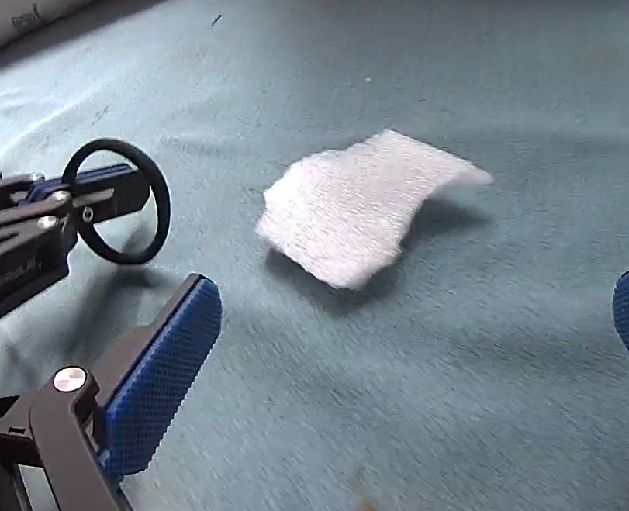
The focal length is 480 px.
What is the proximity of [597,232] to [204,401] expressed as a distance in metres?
0.148

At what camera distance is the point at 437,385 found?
138 mm

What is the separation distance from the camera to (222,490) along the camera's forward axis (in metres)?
0.137

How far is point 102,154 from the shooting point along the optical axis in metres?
0.254

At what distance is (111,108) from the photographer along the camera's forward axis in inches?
11.33

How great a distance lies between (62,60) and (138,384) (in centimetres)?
39.6

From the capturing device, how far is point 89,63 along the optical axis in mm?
346

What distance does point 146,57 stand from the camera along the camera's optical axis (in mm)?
319

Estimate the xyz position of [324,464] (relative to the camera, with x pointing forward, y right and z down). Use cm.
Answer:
(13.4, 0.0, 6.3)

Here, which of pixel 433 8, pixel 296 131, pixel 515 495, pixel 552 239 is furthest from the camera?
pixel 433 8

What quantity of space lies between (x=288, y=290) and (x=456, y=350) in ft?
0.206

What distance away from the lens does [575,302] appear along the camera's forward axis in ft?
0.451

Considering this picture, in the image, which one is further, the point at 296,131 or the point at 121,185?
the point at 296,131

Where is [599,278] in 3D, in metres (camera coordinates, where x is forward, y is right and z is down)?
(0.139, 0.092, 0.012)

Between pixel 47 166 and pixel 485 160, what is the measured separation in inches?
10.15

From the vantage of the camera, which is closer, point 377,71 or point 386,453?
point 386,453

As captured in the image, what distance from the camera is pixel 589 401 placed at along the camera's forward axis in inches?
4.70

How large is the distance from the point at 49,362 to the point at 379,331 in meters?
0.142

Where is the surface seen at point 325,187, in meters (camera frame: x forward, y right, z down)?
(0.179, 0.004, -0.025)

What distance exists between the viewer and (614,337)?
127 millimetres

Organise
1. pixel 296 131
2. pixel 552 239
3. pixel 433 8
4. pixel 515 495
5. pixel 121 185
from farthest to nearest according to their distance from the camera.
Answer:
pixel 433 8 > pixel 296 131 > pixel 121 185 > pixel 552 239 > pixel 515 495

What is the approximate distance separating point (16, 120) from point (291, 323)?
0.313 m

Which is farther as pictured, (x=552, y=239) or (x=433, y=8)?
(x=433, y=8)
